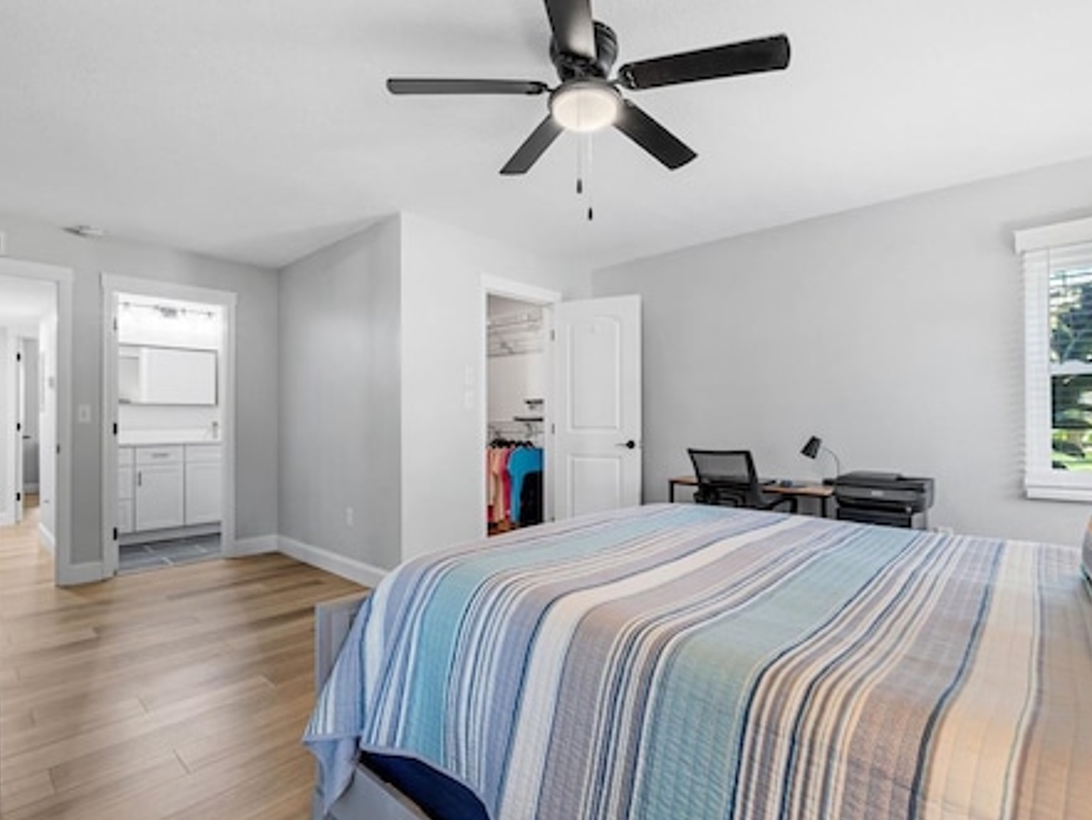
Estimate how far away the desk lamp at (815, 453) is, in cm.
365.2
